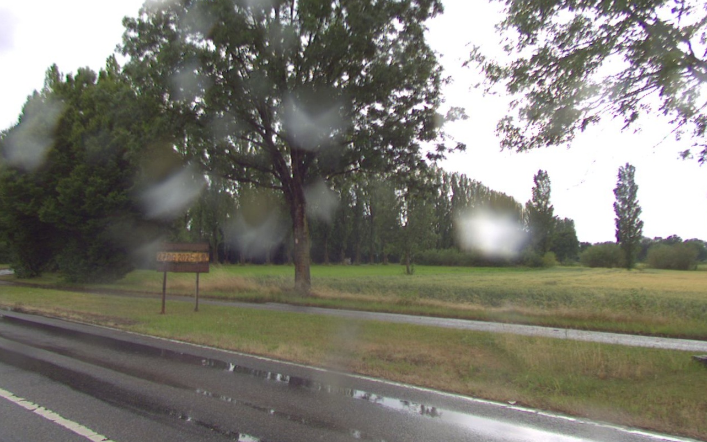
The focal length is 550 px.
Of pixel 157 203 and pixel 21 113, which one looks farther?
pixel 21 113

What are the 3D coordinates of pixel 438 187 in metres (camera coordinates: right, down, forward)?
(3.04, -1.15, 20.46)

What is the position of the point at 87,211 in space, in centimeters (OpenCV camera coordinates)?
(-1169, -41, 2321)

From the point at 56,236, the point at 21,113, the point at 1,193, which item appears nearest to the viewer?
the point at 1,193

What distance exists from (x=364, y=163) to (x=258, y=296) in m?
5.93

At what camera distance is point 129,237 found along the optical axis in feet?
80.9

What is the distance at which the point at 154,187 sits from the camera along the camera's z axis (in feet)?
71.0

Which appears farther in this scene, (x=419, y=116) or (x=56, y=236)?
(x=56, y=236)

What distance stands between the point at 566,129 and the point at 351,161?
735 cm

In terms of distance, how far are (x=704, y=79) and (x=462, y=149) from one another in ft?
34.2

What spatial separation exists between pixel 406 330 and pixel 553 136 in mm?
4794

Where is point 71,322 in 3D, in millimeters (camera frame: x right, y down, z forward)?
(-6302, 2206, 11715)

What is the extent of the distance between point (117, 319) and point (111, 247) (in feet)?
46.1

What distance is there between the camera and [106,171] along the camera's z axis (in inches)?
944

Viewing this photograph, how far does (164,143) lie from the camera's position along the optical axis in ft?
61.9

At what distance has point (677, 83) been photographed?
29.3 ft

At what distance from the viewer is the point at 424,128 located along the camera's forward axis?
18604mm

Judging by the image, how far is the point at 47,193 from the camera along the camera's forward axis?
25.2 meters

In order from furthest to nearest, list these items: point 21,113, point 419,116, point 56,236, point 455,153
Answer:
point 21,113
point 56,236
point 455,153
point 419,116

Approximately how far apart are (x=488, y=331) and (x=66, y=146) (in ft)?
72.3

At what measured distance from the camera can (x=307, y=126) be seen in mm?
19577

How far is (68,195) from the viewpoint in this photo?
76.0 ft

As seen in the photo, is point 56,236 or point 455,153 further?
point 56,236
